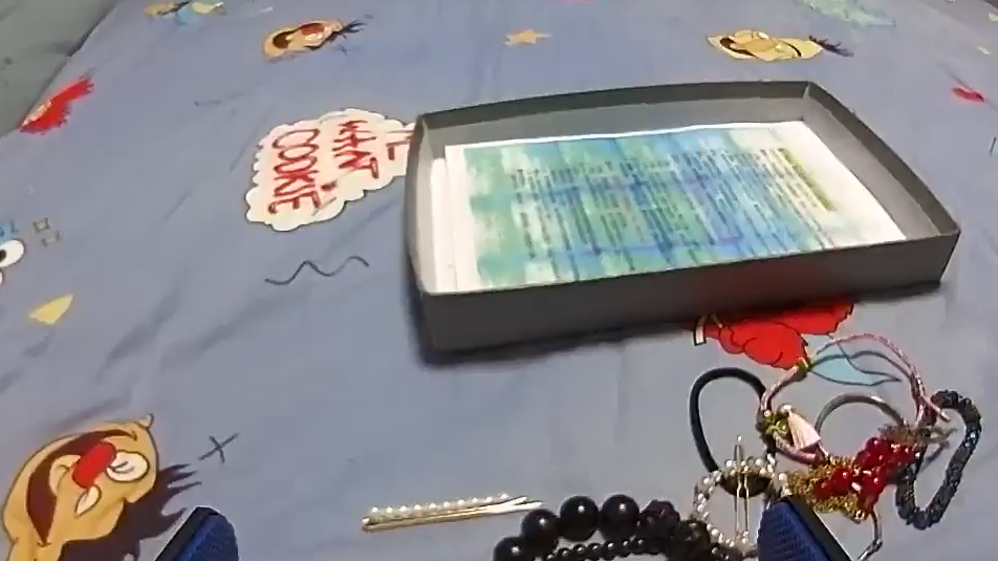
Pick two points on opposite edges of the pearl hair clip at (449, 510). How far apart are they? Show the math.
Actual span ≈ 6.8 cm
Edges: (362, 521), (535, 501)
Span in pixels = √((535 - 362)² + (521 - 501)²) = 174 px
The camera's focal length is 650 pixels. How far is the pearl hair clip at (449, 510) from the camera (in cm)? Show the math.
Depth = focal length · actual span / span in pixels = 650 · 6.8 / 174 = 25.4 cm
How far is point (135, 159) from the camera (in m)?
0.466
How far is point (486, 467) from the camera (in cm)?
25.9
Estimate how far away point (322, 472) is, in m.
0.260
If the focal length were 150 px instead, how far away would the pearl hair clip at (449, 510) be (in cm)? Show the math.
Depth = focal length · actual span / span in pixels = 150 · 6.8 / 174 = 5.9 cm
